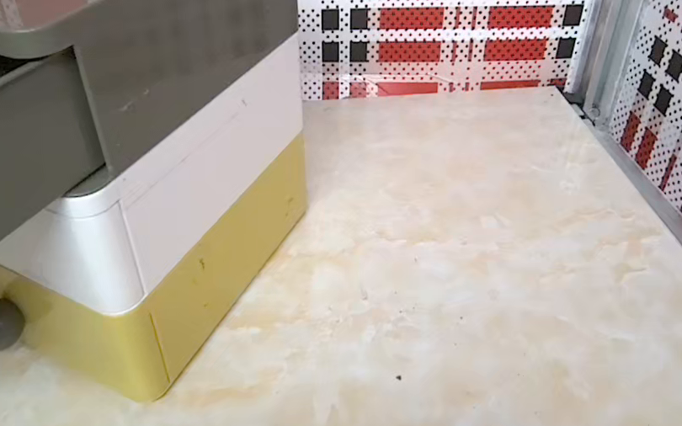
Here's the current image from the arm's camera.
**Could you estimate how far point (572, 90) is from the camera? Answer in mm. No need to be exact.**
~654 millimeters.

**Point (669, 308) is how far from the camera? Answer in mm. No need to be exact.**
~415 millimeters.

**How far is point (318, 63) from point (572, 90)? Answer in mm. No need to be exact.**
~291 millimeters.

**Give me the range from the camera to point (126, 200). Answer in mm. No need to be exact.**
~262 millimeters.

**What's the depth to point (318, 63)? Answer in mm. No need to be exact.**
~610 millimeters.

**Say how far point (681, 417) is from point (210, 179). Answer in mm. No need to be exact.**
~309 millimeters.

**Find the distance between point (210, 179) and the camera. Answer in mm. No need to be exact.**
~325 millimeters.

